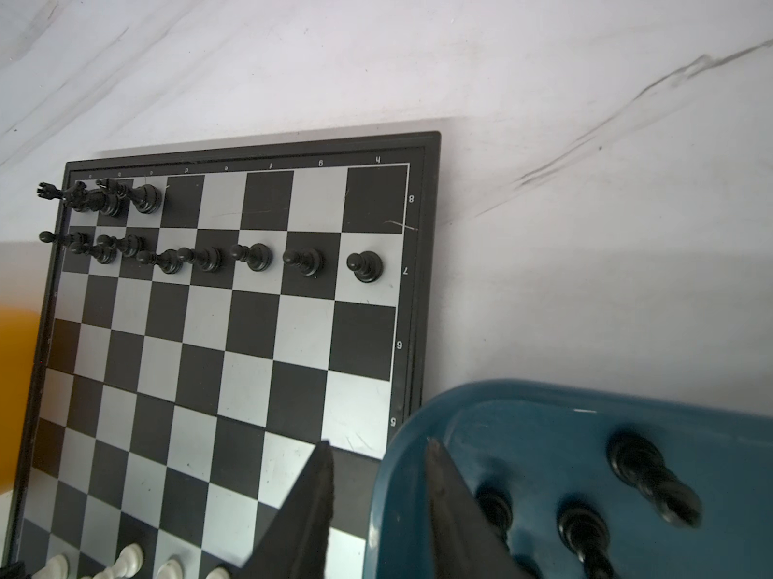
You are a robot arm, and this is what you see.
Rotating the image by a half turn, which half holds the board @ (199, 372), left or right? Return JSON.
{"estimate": "right"}
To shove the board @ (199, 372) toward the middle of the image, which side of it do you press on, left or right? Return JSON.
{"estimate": "left"}
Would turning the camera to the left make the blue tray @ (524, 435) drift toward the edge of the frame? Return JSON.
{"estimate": "yes"}
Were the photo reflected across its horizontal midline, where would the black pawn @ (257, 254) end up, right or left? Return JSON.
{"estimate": "left"}
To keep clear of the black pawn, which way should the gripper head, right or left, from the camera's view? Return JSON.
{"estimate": "right"}
